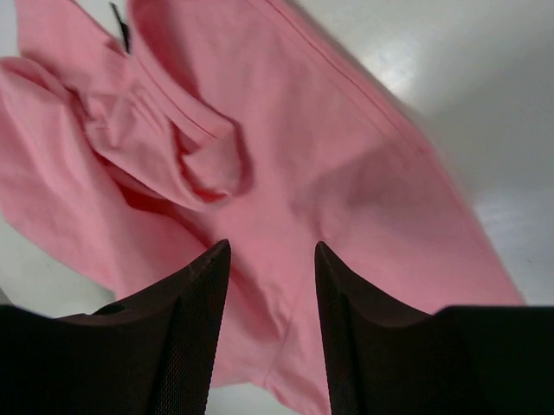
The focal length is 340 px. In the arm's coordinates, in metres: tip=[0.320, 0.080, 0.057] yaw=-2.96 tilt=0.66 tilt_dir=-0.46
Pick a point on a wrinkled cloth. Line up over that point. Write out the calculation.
Wrinkled cloth: at (286, 156)
Where the gripper would land: (318, 207)
Offset right in the image: about -0.020 m
Offset up in the image: about 0.025 m
Image right, in the arm's axes = (cos(yaw), sin(yaw)) = (cos(-2.96), sin(-2.96)) = (-0.984, -0.181)
Image up, in the arm's axes = (-sin(yaw), cos(yaw)) = (0.181, -0.984)
Move = offset right * image right + offset up * image up = -0.020 * (-0.984, -0.181) + 0.025 * (0.181, -0.984) = (0.024, -0.021) m
New position = tip + move = (0.320, 0.080) + (0.024, -0.021) = (0.344, 0.059) m
Length of the move = sqrt(0.024^2 + (-0.021)^2) = 0.032 m
Already lined up (within 0.02 m)? 0.032 >= 0.02, so no
